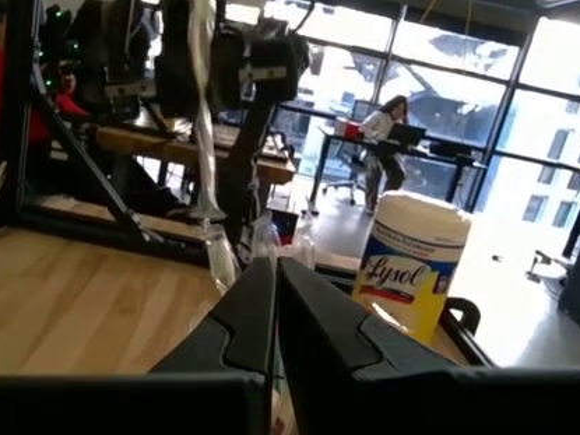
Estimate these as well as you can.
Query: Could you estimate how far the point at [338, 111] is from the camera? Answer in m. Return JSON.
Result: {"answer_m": 4.57}
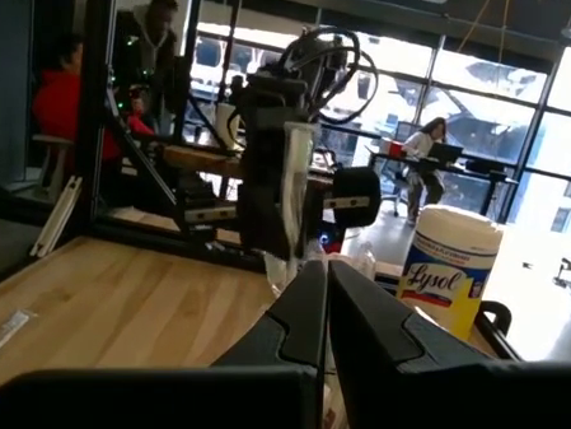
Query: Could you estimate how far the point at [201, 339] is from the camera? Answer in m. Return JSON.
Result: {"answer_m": 0.52}
